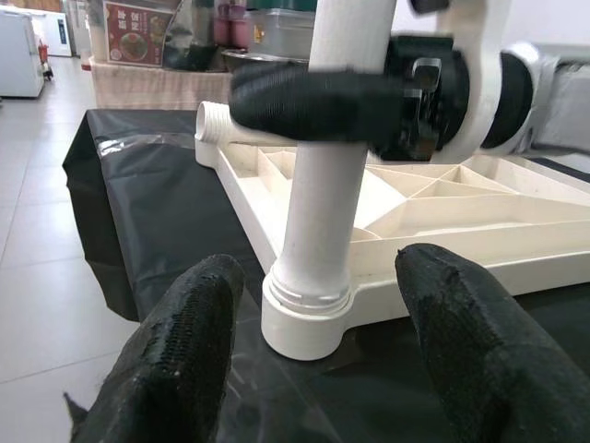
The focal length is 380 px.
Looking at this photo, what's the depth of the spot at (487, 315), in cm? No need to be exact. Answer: 7 centimeters
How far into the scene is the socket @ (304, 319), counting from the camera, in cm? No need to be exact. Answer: 22 centimeters
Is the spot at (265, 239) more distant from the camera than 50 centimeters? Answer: No
